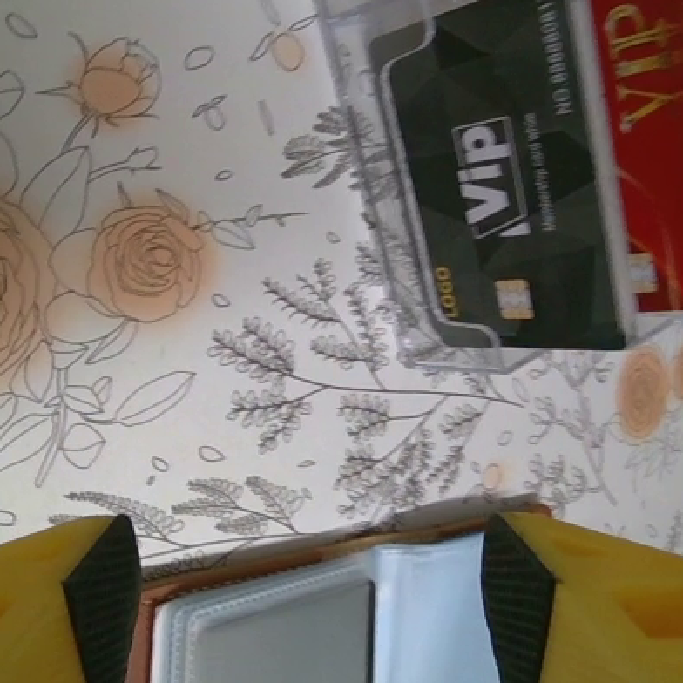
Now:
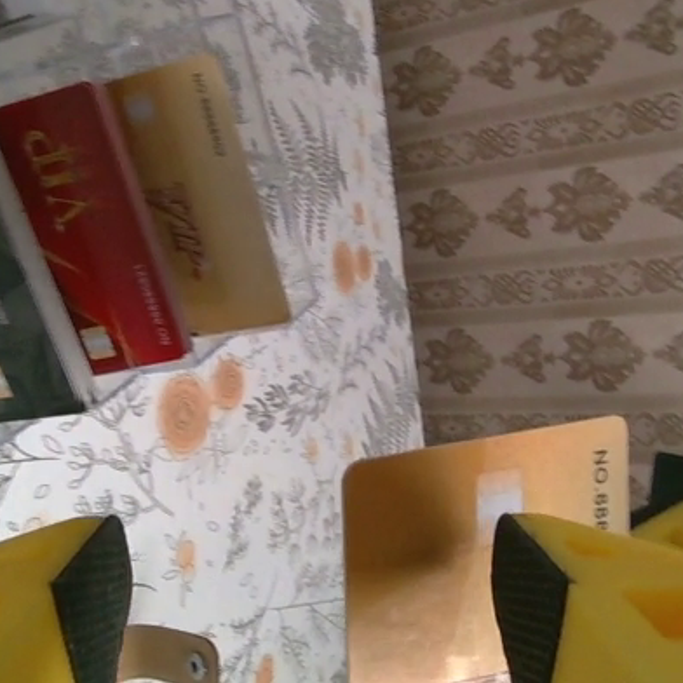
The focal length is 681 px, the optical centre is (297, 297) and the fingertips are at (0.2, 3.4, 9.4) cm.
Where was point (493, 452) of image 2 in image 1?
out of view
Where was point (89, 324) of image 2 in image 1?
[633, 250]
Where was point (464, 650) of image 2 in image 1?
out of view
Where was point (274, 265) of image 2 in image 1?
out of view
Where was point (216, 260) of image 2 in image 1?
out of view
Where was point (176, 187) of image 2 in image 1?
out of view
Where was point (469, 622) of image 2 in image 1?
out of view
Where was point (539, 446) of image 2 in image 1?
out of view
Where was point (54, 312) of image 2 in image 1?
[615, 223]
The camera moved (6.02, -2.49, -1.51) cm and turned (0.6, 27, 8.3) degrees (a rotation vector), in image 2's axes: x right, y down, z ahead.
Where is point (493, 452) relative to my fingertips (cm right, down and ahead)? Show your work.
Same point in image 1: out of view, so can't triangulate
Depth ≈ 10.0 cm
Right of the camera = (x - centre x) * depth / focal length = (493 - 297) * 10.0 / 681 = 2.9 cm
Down from the camera = (y - centre y) * depth / focal length = (452 - 297) * 10.0 / 681 = 2.3 cm
Offset = (right, down, depth) - fingertips = (2.9, 2.3, 10.0) - (0.2, 3.4, 9.4) = (2.7, -1.1, 0.6) cm
Between the fingers? maybe
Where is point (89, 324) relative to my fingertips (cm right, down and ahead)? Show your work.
Same point in image 1: (633, 250)
Lens distortion: small
Without the rotation = (633, 250) rotated by (-0.6, -27, -8.3) degrees = (281, 241)
Parallax in x = 281 - 89 = 192 px
Pixels from centre = 281 - 297 = -16 px
Depth = (focal length * move right - pixels from centre * move ahead) / parallax = (681 * 6.02 - (-16) * (-1.51)) / 192 = (4099.62 - 24.16) / 192 = 4075.46 / 192 = 21.2 cm
Right of the camera = (x - centre x) * depth / focal length = (89 - 297) * 21.2 / 681 = -6.5 cm
Down from the camera = (y - centre y) * depth / focal length = (324 - 297) * 21.2 / 681 = 0.8 cm
Offset = (right, down, depth) - fingertips = (-6.5, 0.8, 21.2) - (0.2, 3.4, 9.4) = (-6.7, -2.6, 11.8) cm
Between the fingers? no
